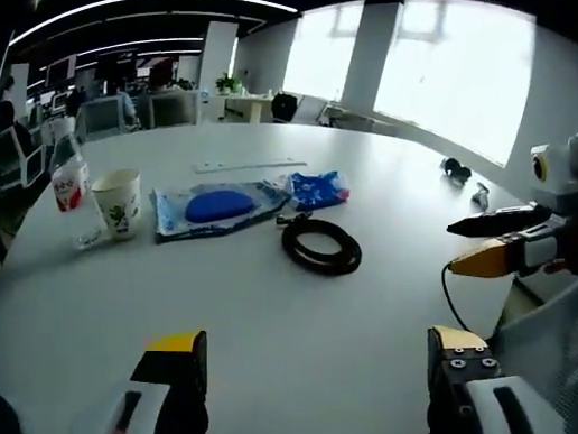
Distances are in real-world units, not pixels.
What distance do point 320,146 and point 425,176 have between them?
419 millimetres

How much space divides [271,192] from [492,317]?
417 millimetres

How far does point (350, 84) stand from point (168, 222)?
3.382m

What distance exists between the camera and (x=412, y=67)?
6.886 feet

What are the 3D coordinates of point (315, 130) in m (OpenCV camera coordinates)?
(0.128, -0.440, 1.145)

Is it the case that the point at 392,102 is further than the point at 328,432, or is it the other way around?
the point at 392,102

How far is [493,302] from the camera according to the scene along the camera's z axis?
254 millimetres

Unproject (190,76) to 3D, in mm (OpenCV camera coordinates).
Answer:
(-2494, -3495, 4794)

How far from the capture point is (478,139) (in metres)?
1.675

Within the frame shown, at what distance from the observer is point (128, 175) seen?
0.922 ft

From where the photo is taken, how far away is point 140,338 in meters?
0.167

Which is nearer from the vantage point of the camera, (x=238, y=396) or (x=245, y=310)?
(x=238, y=396)

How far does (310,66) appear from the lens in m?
3.538

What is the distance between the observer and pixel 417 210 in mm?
498

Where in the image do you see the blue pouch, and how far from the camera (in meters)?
(208,208), 0.349 meters

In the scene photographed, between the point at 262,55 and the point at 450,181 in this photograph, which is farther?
the point at 262,55

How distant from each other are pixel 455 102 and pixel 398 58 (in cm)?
95.4

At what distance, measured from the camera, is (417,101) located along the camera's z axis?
2.187 m

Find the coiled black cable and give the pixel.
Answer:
(322, 246)
